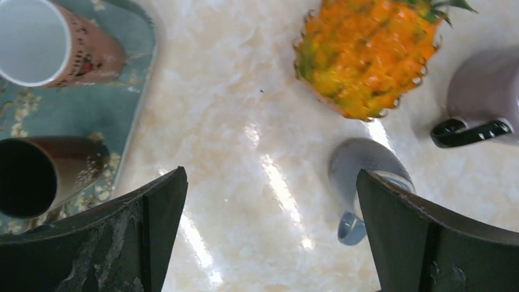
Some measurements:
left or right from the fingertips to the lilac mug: right
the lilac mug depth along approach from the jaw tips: 0.079 metres
